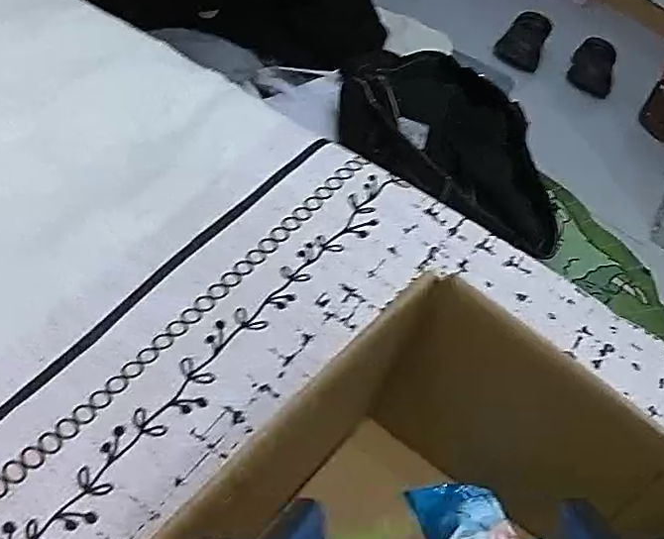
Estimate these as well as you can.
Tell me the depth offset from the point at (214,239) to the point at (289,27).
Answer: approximately 88.6cm
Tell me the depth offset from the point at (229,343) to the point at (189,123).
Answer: approximately 11.1cm
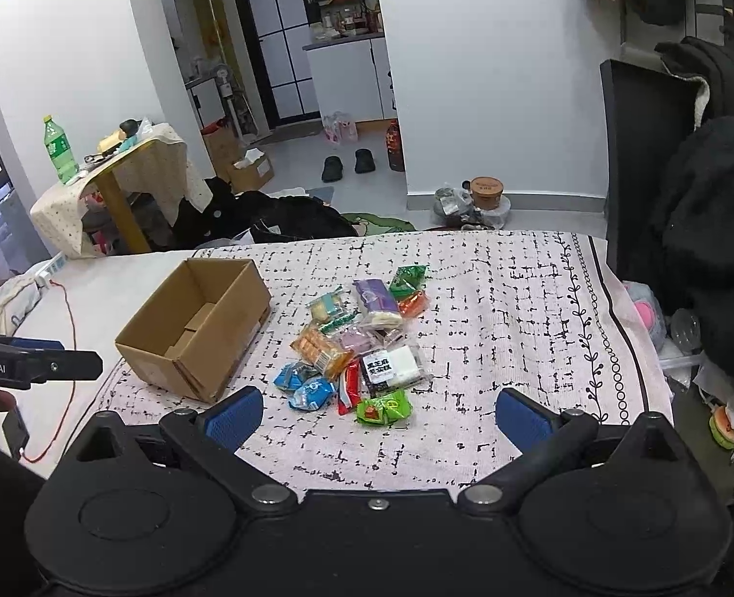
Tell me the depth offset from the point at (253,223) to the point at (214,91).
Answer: approximately 121.8cm
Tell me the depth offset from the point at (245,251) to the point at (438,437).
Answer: approximately -35.5cm
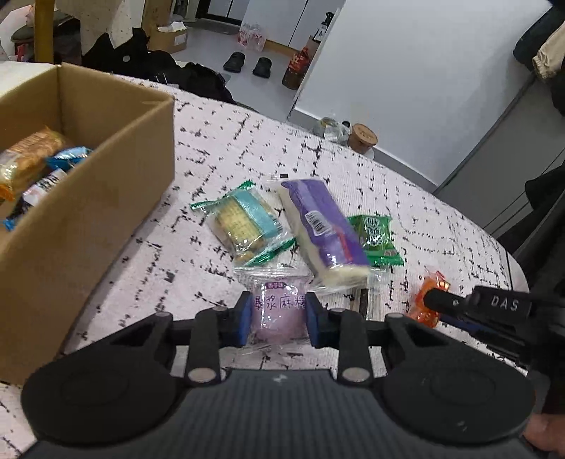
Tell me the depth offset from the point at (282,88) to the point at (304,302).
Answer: approximately -130.7cm
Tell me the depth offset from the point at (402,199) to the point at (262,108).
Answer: approximately 91.2cm
